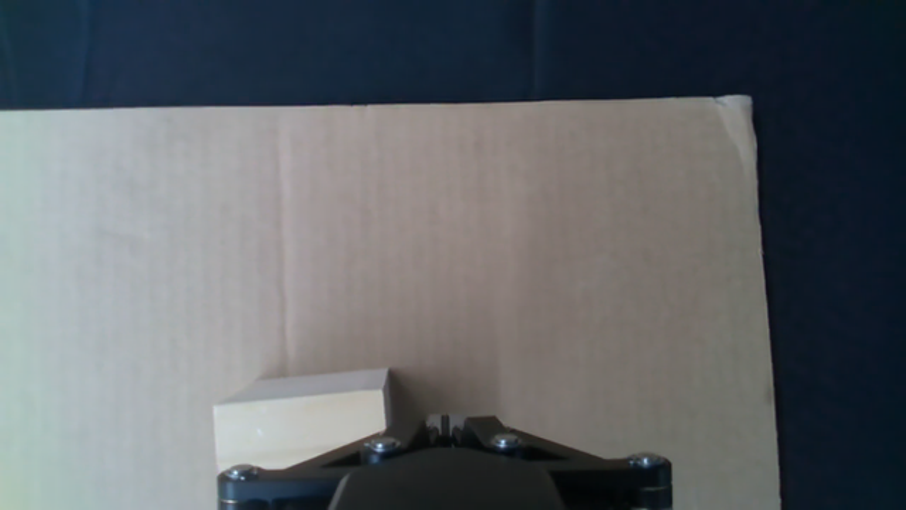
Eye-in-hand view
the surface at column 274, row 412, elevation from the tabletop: 65mm.
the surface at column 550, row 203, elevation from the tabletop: 0mm.
